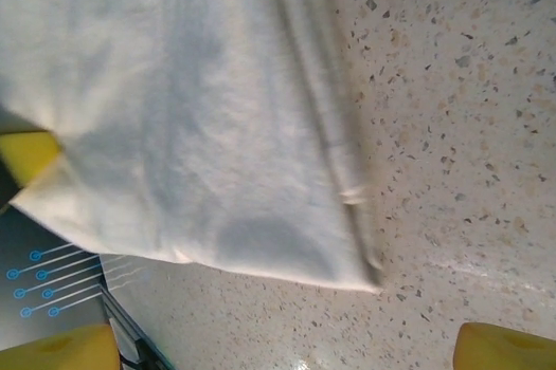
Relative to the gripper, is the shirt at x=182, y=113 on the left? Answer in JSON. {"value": true}
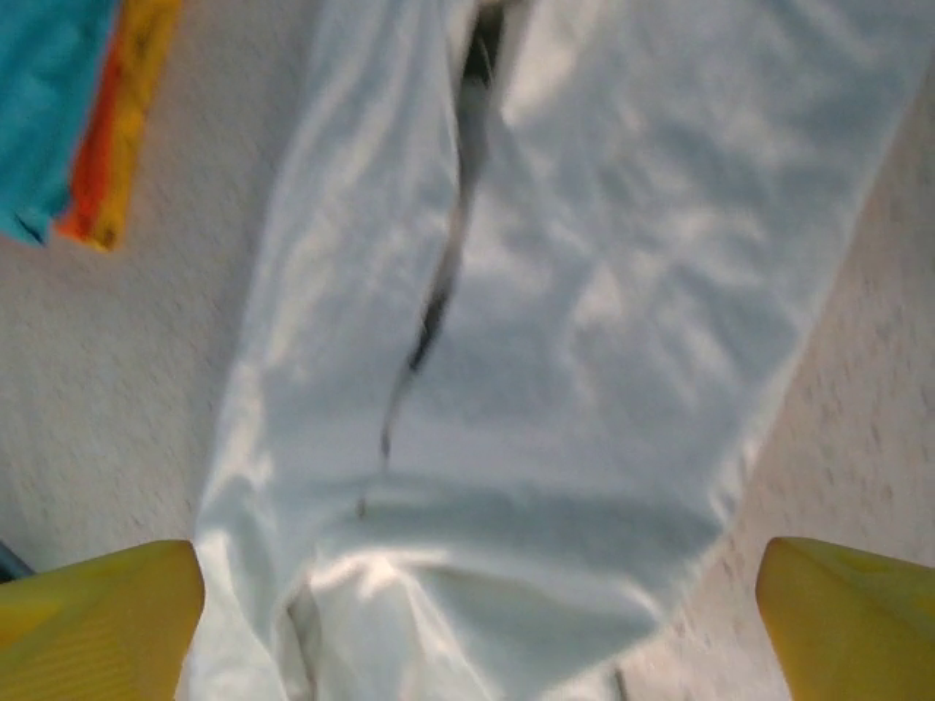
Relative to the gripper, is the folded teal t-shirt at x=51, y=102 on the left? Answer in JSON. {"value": true}
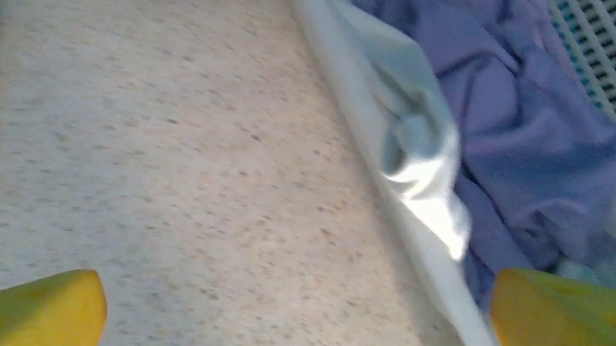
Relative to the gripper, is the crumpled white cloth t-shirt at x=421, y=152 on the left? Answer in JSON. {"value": false}
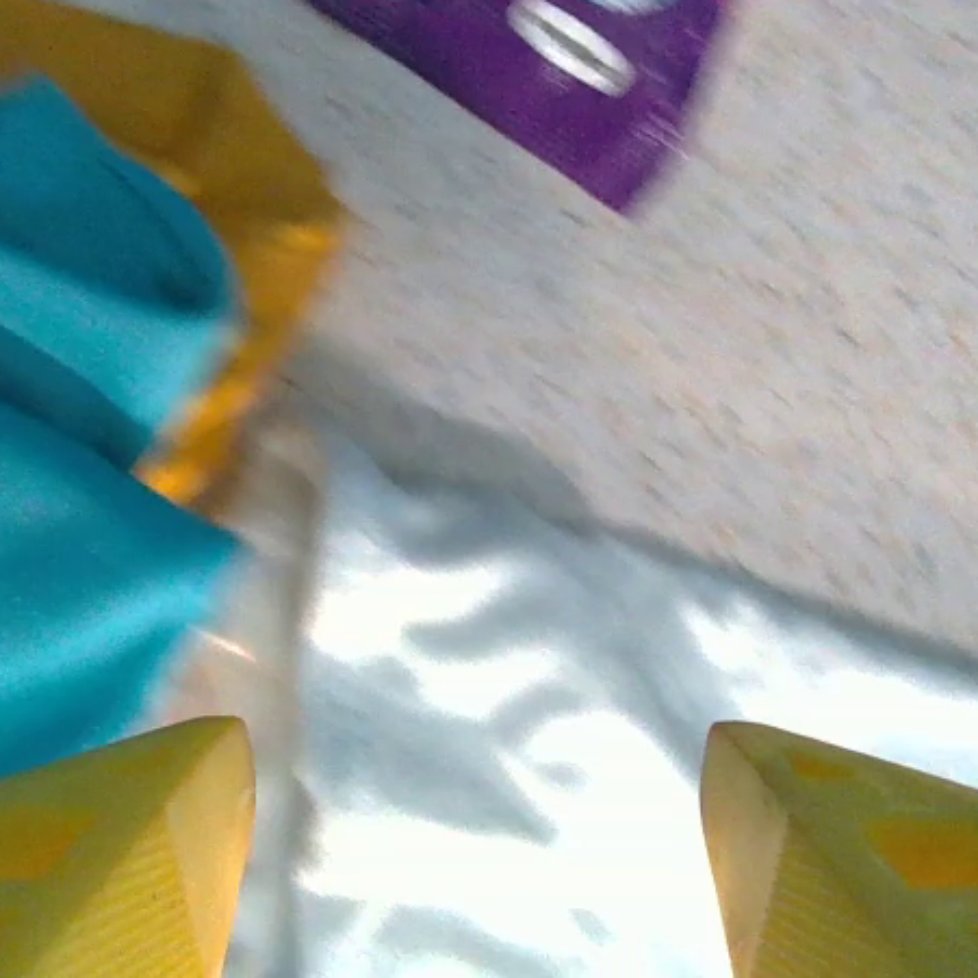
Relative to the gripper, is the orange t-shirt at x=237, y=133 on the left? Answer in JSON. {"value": true}
